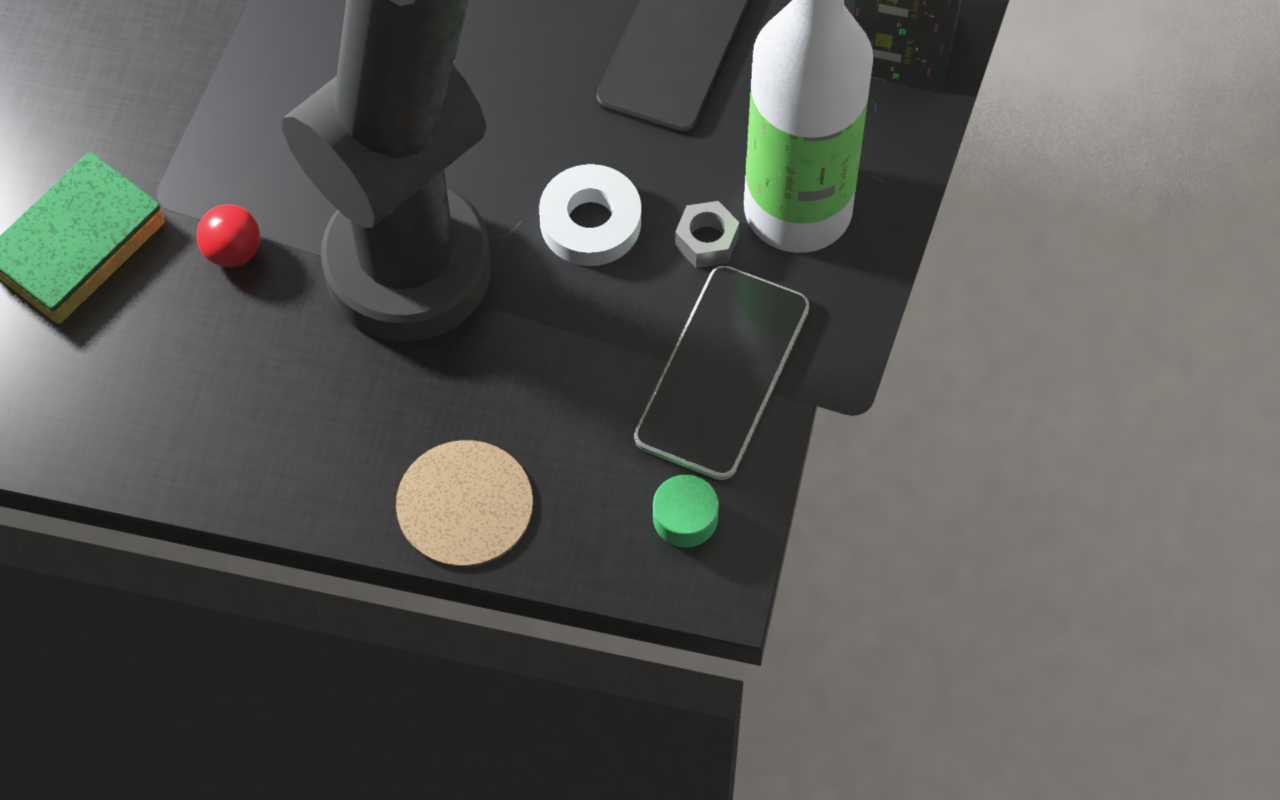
The breadth of the roll of tape at (599, 238) is about 0.07 m.
As the crow flies, the roll of tape at (599, 238) to the cylinder at (685, 510) is 0.21 m.
The cylinder at (685, 510) has a width of 0.04 m.
Judging by eye, the coaster at (464, 503) is 1.74 m from the camera.
As the crow flies, the sponge at (76, 237) to the coaster at (464, 503) is 0.33 m.
